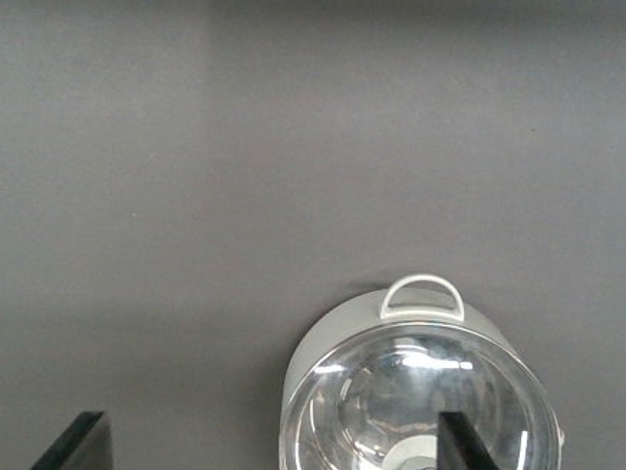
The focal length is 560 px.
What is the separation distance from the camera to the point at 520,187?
1.895 ft

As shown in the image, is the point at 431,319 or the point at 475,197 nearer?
the point at 431,319

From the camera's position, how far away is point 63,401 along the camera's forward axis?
610 millimetres

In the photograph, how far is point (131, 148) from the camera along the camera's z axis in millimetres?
576

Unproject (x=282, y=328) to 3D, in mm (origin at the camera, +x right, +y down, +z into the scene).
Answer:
(-34, 100, 598)

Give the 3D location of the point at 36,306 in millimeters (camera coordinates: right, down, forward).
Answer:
(-302, 78, 597)

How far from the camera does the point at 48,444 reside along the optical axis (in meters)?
0.617

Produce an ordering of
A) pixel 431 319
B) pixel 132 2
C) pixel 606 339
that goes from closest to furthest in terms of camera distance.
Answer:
pixel 431 319, pixel 132 2, pixel 606 339

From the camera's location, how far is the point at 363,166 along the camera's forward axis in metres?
0.576

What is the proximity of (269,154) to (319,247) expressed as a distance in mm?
110

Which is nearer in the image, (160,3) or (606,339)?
(160,3)

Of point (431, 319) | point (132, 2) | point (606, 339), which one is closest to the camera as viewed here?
point (431, 319)

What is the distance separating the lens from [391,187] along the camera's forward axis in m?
0.578

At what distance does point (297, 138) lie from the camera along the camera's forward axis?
573mm

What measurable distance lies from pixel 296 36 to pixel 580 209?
1.122 ft

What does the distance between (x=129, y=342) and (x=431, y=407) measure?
0.329 meters

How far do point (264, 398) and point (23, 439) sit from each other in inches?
11.00

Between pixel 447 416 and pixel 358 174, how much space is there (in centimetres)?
43.5

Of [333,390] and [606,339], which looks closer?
[333,390]

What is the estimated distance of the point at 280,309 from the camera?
0.595 metres

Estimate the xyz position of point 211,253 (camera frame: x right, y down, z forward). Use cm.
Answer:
(-10.8, 2.0, 58.9)

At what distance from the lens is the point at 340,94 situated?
22.35 inches

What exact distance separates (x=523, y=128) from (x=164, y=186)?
375 millimetres
